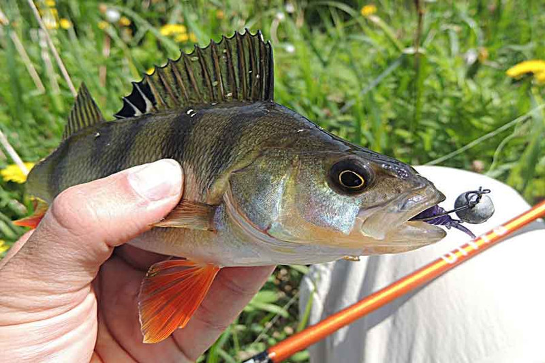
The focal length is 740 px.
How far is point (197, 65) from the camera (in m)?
0.22
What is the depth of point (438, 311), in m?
0.24
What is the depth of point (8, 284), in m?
0.20
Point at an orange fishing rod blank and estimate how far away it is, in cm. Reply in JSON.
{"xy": [398, 287], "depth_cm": 24.6}
